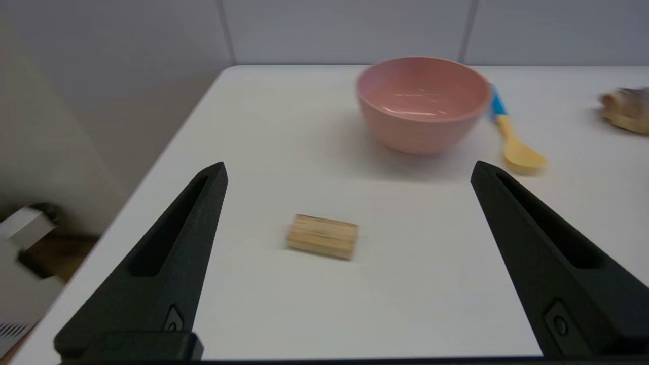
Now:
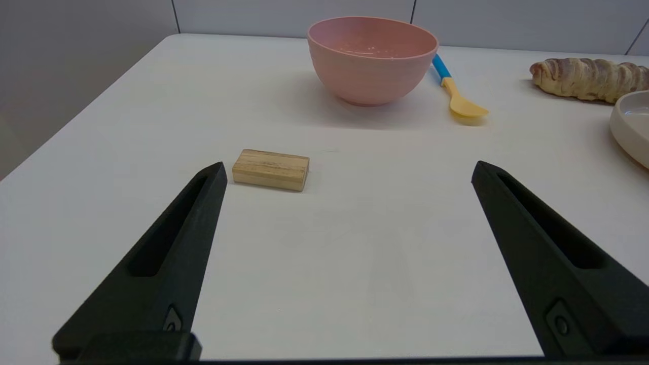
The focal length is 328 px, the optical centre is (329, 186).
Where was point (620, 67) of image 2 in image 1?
out of view
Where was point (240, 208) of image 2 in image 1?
[294, 277]
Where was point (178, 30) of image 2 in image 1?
[234, 62]
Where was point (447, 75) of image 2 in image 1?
[503, 112]
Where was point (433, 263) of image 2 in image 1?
[476, 351]
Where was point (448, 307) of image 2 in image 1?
out of view
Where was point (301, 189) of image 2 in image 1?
[350, 258]
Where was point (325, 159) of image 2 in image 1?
[373, 221]
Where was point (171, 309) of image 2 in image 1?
on the gripper
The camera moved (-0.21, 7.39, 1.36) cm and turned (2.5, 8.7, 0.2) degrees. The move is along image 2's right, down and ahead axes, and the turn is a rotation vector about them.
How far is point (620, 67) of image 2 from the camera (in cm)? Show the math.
Same point in image 1: out of view, so can't triangulate
Depth ≈ 42.4 cm
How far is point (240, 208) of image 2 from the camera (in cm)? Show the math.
Same point in image 1: (294, 277)
Lens distortion: small
Corrected for the turn = (294, 277) rotated by (-2.5, -8.7, -0.2) degrees = (242, 296)
Parallax in y = 296 - 208 = 88 px
Pixels from centre = 296 - 186 = 110 px
Depth = (focal length × move down - pixels from centre × move ahead) / parallax = (328 × 7.39 - 110 × 1.36) / 88 = (2423.92 - 149.6) / 88 = 2274.32 / 88 = 25.8 cm
